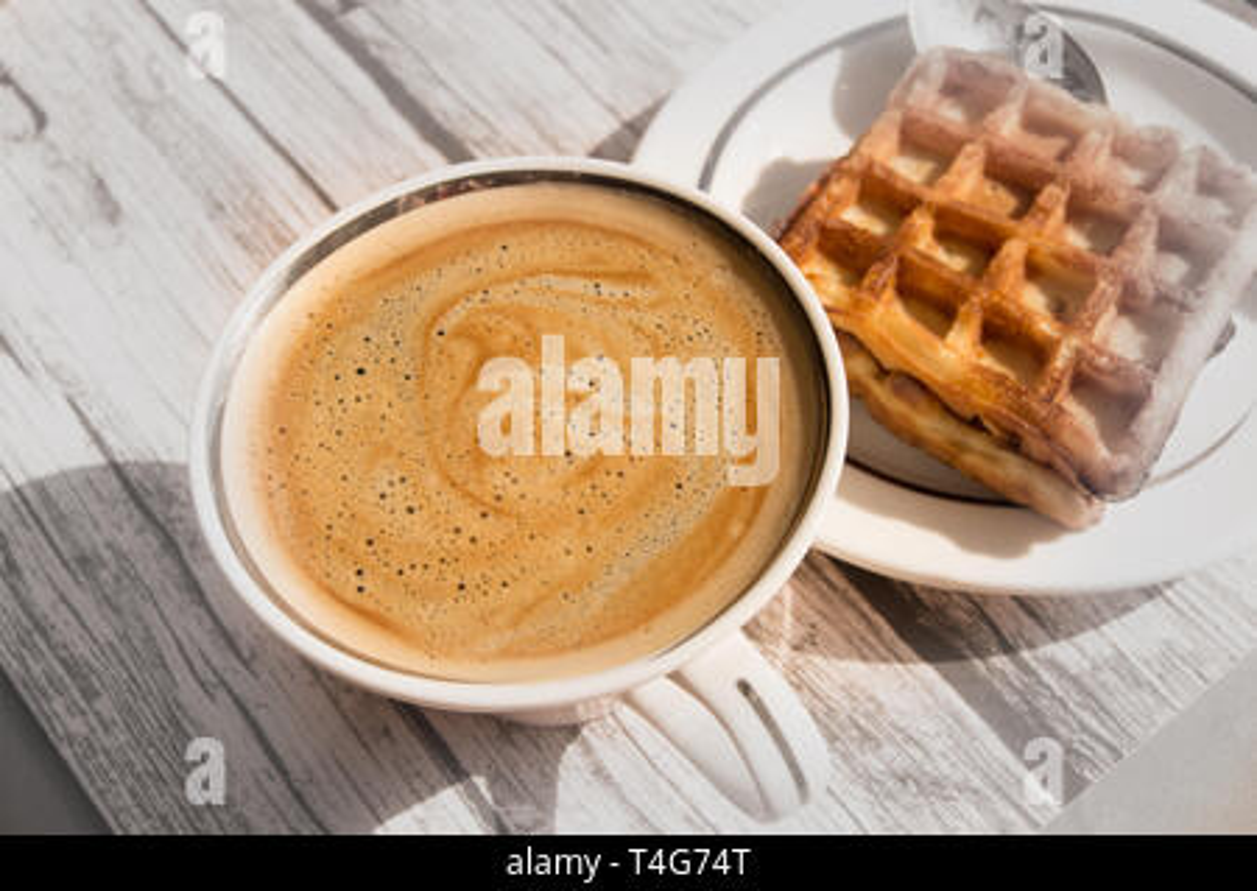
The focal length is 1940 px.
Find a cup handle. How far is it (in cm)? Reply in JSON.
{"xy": [738, 727], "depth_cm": 29.9}
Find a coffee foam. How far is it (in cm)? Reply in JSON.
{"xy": [470, 515], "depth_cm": 29.9}
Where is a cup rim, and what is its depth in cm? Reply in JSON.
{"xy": [506, 688], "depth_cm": 28.2}
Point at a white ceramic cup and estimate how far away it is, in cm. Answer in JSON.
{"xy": [655, 685], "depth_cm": 30.0}
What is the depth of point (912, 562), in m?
0.339
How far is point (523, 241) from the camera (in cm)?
32.7
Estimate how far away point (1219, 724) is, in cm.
37.1
